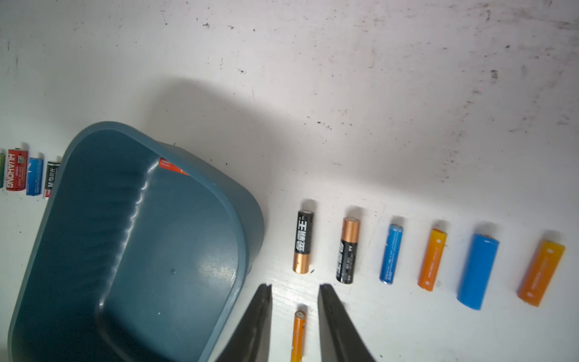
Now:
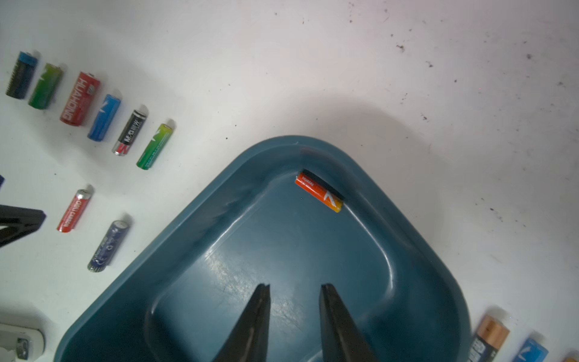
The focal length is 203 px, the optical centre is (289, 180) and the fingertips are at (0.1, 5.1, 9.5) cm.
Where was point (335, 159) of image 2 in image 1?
[114, 130]
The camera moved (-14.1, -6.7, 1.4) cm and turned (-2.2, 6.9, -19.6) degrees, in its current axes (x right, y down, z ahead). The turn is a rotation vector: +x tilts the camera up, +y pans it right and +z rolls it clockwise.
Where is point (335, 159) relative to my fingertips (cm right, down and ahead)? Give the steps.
Same point in image 1: (114, 130)
Lens distortion: small
Without the rotation = (114, 130) rotated by (2.2, -6.9, 19.6) degrees = (97, 47)
Shift in x = 97 - 335 = -238 px
Pixels from centre = 97 - 289 = -192 px
Depth = (focal length * move right - pixels from centre * move ahead) / shift = (203 * (-14.1) - (-192) * 1.4) / (-238) = (-2862.3 - (-268.8)) / (-238) = -2593.5 / (-238) = 10.9 cm
Right of the camera = (x - centre x) * depth / focal length = (335 - 289) * 10.9 / 203 = 2.5 cm
Down from the camera = (y - centre y) * depth / focal length = (159 - 180) * 10.9 / 203 = -1.1 cm
From the fingertips = (right, down, depth) - fingertips = (2.5, -1.1, 10.9) - (0.1, 5.1, 9.5) = (2.4, -6.2, 1.4) cm
Between the fingers? no
